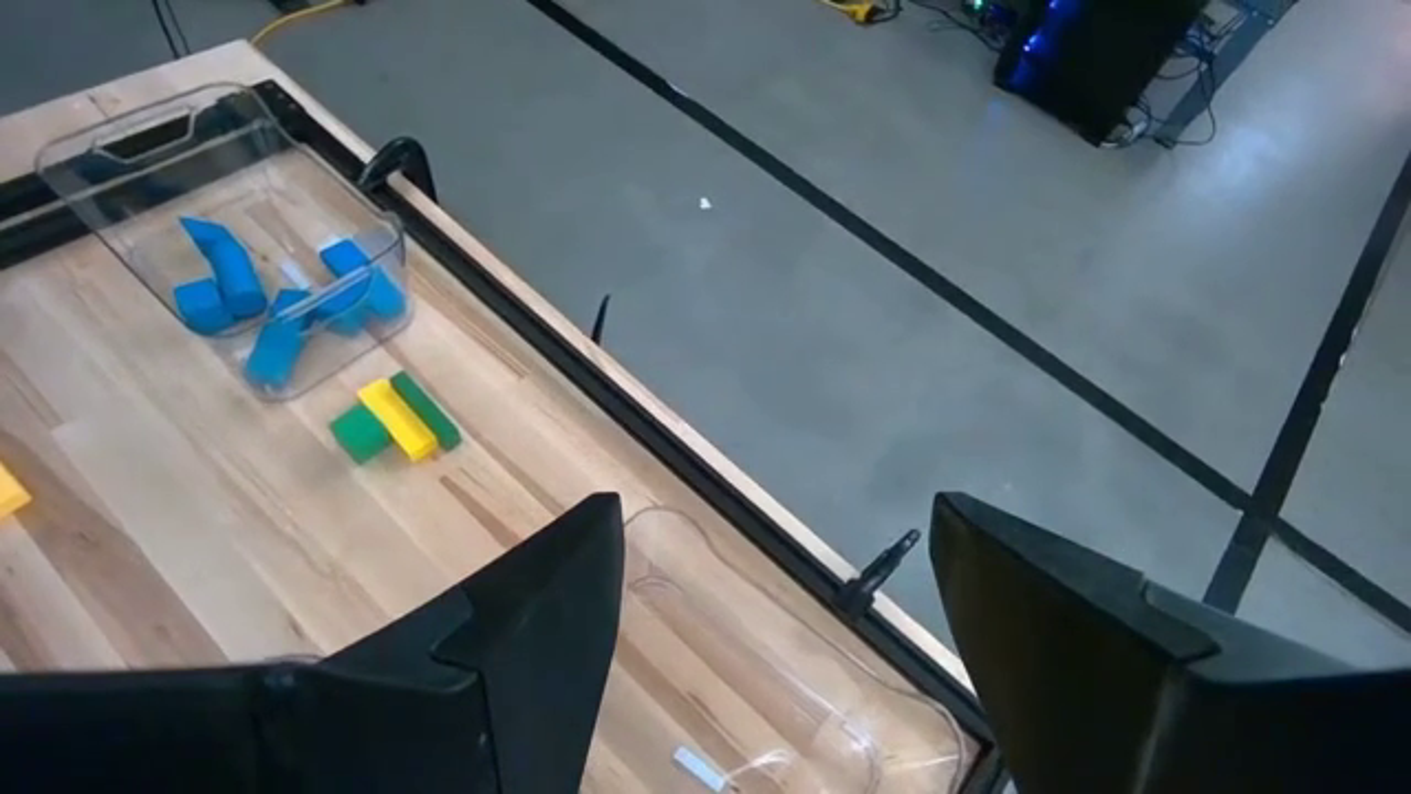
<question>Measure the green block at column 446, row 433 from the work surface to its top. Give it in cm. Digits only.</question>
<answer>1.9</answer>
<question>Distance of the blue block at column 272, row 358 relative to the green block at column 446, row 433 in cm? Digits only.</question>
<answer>15.9</answer>
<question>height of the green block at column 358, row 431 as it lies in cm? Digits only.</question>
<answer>2.7</answer>
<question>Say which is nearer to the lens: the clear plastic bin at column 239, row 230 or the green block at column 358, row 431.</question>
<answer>green block</answer>
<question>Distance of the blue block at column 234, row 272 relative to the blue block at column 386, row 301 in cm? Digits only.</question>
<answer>12.5</answer>
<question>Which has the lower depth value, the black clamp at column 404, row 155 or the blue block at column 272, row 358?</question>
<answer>blue block</answer>
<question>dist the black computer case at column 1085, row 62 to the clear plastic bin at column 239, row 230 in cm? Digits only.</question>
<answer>267.4</answer>
